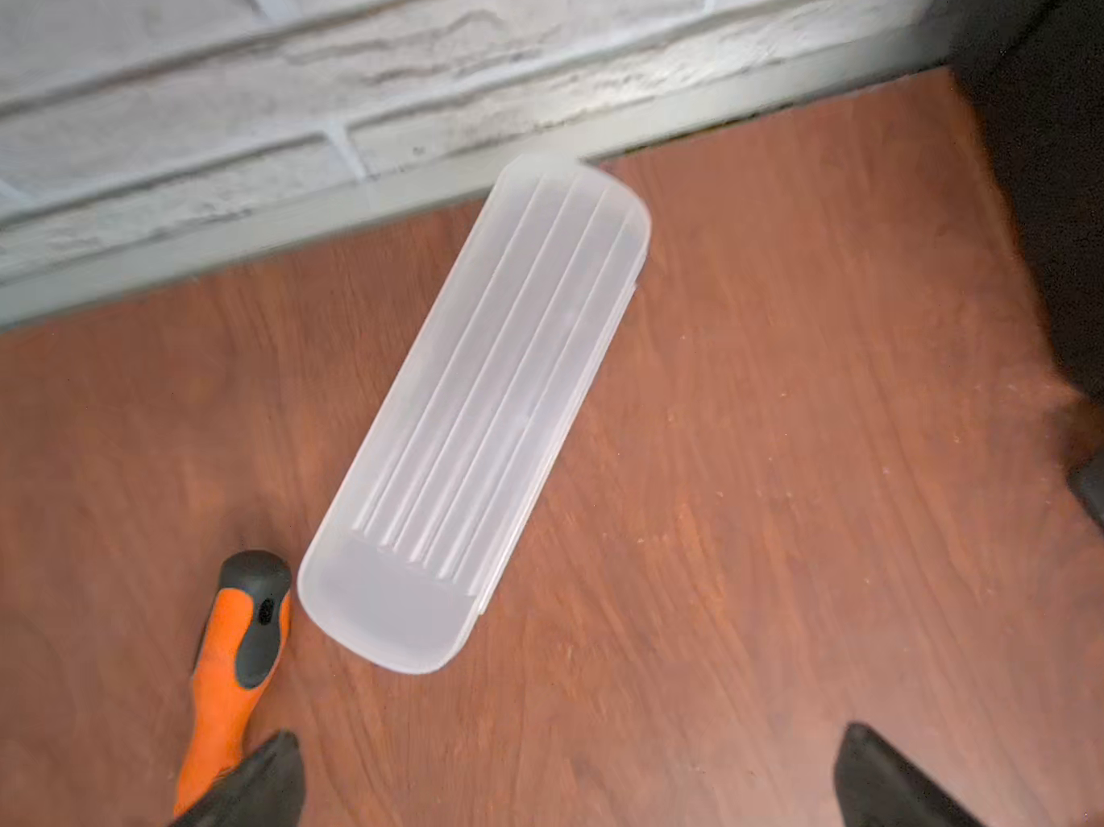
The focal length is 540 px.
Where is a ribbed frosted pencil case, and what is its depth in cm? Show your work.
Location: (474, 416)
Endpoints: (357, 655), (604, 173)
Apparent size = √((604 - 357)² + (655 - 173)²) = 542 px
Real size ≈ 24.1 cm
Depth = focal length × real size / apparent size = 540 × 24.1 / 542 = 24.0 cm
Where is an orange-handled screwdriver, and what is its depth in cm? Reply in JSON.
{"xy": [237, 659], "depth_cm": 21.9}
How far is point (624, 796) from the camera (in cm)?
23.3
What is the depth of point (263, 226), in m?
0.289
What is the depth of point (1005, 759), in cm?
22.9
